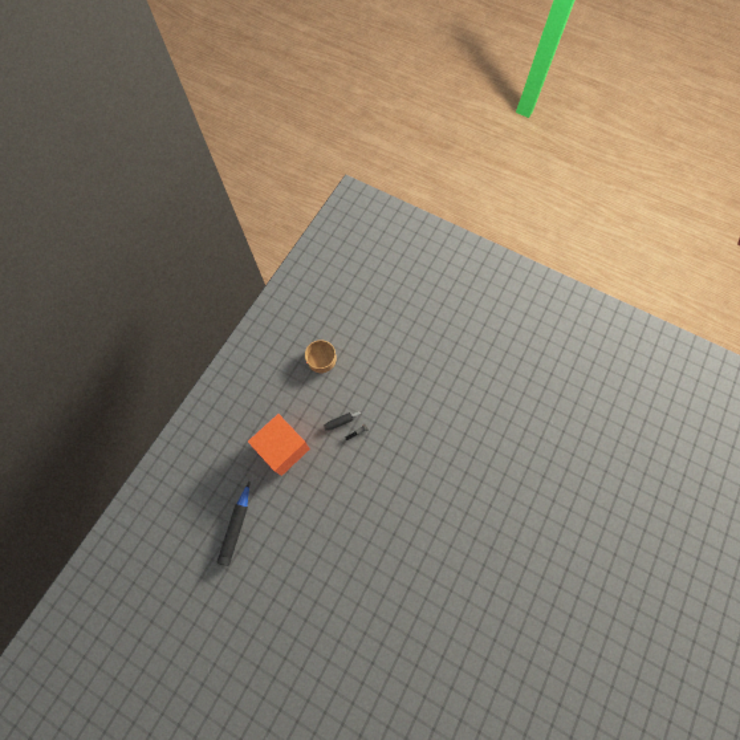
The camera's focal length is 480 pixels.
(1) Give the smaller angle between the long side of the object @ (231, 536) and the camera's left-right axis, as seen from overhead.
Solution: 76 deg
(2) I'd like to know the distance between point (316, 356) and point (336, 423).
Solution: 94 millimetres
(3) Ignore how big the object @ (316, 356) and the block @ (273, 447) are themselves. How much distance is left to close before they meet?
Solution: 73 millimetres
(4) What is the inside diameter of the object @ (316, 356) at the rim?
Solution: 36 millimetres
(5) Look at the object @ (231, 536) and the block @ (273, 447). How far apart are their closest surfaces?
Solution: 30 millimetres
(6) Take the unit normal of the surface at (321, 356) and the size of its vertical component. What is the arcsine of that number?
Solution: 90 deg
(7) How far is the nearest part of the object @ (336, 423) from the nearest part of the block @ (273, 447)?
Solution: 28 millimetres
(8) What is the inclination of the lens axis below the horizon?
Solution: 71 deg
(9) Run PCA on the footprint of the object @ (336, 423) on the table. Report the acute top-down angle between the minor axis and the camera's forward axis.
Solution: 24 deg
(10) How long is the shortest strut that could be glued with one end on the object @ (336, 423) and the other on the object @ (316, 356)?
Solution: 61 millimetres
